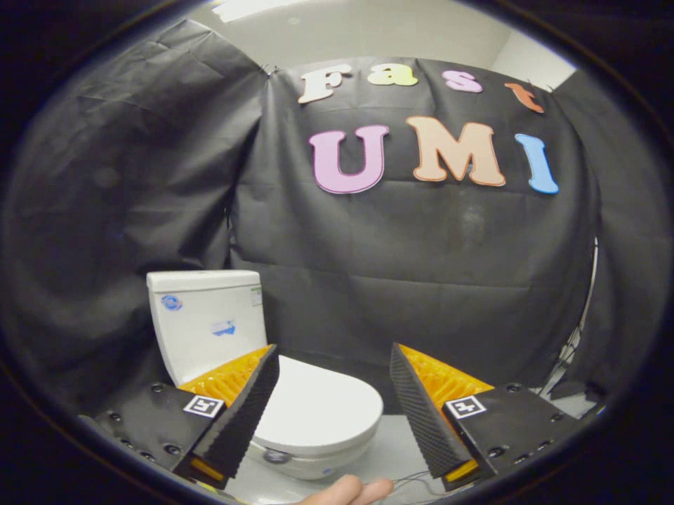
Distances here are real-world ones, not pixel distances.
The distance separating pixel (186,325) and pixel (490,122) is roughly 1.261 m.
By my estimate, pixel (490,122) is 0.602 m from the camera.
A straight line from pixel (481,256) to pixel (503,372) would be 0.541 m long.
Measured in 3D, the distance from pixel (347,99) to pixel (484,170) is 0.631 m.
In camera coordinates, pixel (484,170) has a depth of 0.618 m.
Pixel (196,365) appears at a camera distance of 0.453 m.
